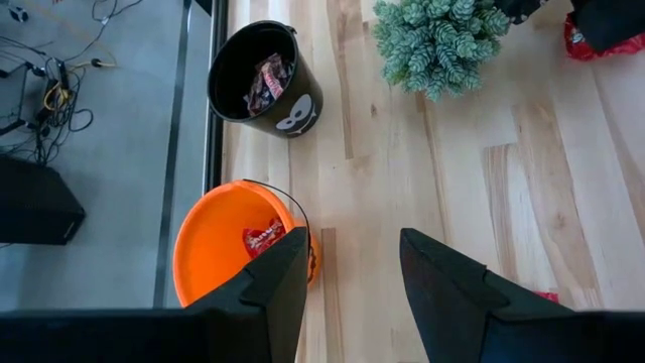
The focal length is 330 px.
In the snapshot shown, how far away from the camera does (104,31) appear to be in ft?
8.127

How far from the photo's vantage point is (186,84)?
1953 millimetres

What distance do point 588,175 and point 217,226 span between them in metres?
0.434

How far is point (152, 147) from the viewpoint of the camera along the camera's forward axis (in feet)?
6.423

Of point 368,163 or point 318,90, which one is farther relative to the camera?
point 318,90

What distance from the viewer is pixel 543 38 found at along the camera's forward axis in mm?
398

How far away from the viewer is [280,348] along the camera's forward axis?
0.221 feet

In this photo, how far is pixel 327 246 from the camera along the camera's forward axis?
0.457m

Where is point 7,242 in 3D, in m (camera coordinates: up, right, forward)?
(-0.320, -1.759, 1.790)

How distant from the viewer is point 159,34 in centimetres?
218.6

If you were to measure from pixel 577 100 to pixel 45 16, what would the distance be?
3979 mm

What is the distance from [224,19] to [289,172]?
0.366 metres

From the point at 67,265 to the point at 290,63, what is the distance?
234.2 centimetres

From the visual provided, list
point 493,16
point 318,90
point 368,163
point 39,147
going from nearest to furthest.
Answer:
point 493,16 → point 368,163 → point 318,90 → point 39,147

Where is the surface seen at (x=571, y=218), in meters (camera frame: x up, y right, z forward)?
(-0.036, 0.266, 0.348)

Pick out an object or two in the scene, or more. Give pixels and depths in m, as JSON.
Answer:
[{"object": "orange bucket", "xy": [218, 251], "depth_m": 0.427}]

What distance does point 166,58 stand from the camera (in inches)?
82.45
